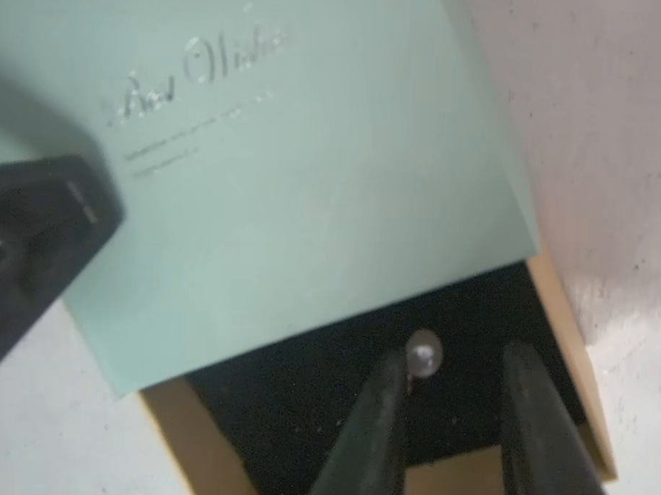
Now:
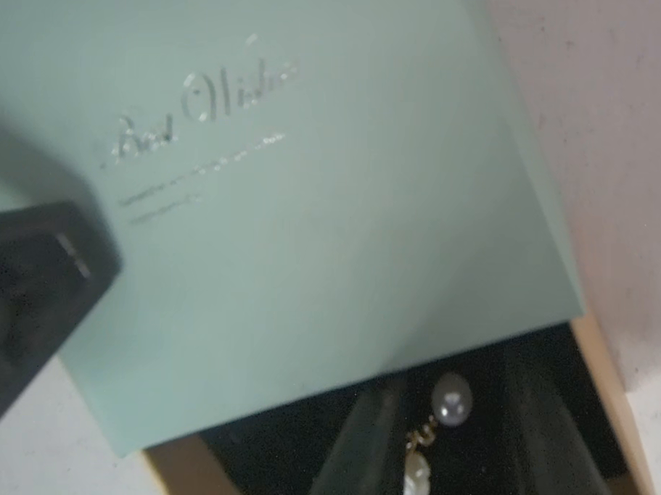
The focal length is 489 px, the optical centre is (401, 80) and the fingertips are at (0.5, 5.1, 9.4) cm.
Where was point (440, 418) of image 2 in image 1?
[414, 370]
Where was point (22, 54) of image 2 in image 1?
[35, 23]
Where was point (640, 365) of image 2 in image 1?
[599, 321]
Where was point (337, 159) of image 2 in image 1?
[323, 118]
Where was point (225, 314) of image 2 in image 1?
[220, 259]
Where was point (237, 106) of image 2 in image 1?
[233, 69]
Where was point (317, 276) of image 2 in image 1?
[304, 223]
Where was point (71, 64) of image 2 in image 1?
[80, 32]
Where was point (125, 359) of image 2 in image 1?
[125, 303]
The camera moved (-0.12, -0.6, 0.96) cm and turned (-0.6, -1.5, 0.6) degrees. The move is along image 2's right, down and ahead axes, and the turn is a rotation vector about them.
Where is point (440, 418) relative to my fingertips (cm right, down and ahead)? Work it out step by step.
Match in image 1: (414, 370)
Lens distortion: small
Without the rotation = (414, 370) rotated by (0.6, 1.5, -0.6) degrees = (430, 363)
Shift in y = 363 - 418 = -55 px
Pixels from centre = 363 - 80 = 283 px
Depth = (focal length * move down - pixels from centre * move ahead) / shift = (489 * (-0.6) - 283 * 0.96) / (-55) = (-293.4 - 271.68) / (-55) = -565.08 / (-55) = 10.3 cm
Right of the camera ~ 0.8 cm
Down from the camera ~ 6.6 cm
Offset = (right, down, depth) - fingertips = (0.8, 6.6, 10.3) - (0.5, 5.1, 9.4) = (0.3, 1.5, 0.9) cm
Between the fingers? maybe
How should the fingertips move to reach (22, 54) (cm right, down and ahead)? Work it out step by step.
Match in image 1: (35, 23)
Lens distortion: small
Without the rotation = (35, 23) rotated by (0.6, 1.5, -0.6) degrees = (54, 23)
Shift in x = 54 - 22 = 32 px
Pixels from centre = 54 - 401 = -347 px
Depth = (focal length * move right - pixels from centre * move ahead) / shift = (489 * (-0.12) - (-347) * 0.96) / 32 = (-58.68 - (-333.12)) / 32 = 274.44 / 32 = 8.6 cm
Right of the camera = (x - centre x) * depth / focal length = (22 - 401) * 8.6 / 489 = -6.7 cm
Down from the camera = (y - centre y) * depth / focal length = (54 - 80) * 8.6 / 489 = -0.5 cm
Offset = (right, down, depth) - fingertips = (-6.7, -0.5, 8.6) - (0.5, 5.1, 9.4) = (-7.2, -5.6, -0.8) cm
Between the fingers? no
